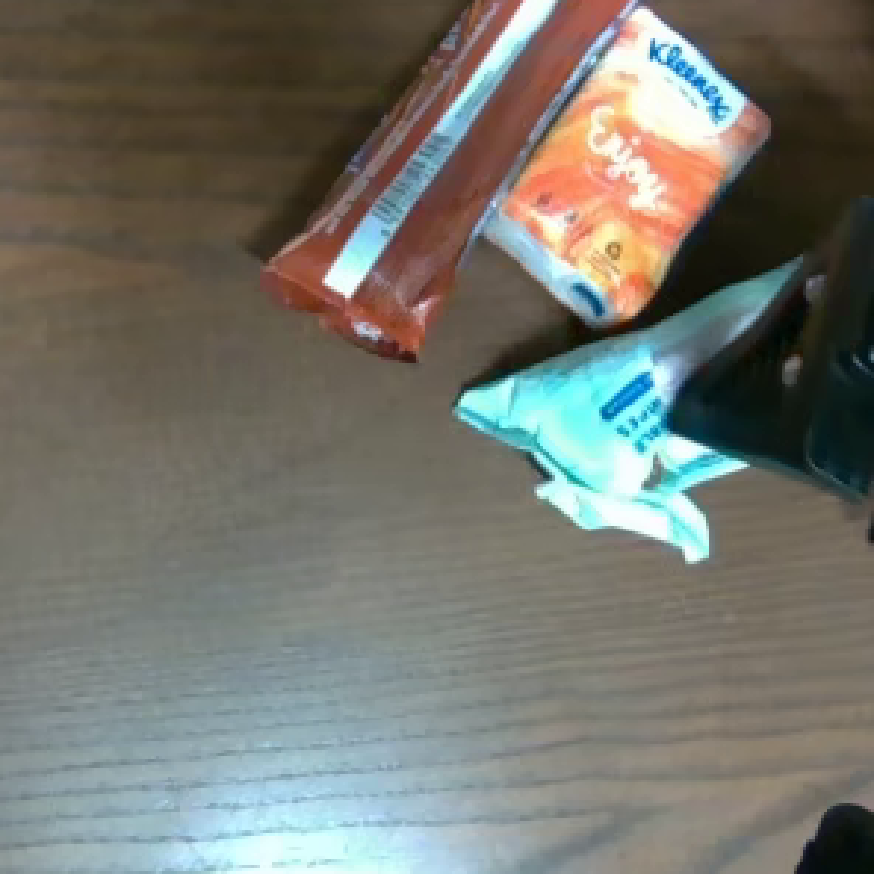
For someone standing across from the camera and looking straight back at it, is the red wrapper to the right or left of the thin orange snack bar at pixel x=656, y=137?
a. left b. right
=> b. right
After a quarter turn counterclockwise, is the thin orange snack bar below or above the red wrapper?
a. below b. above
=> b. above
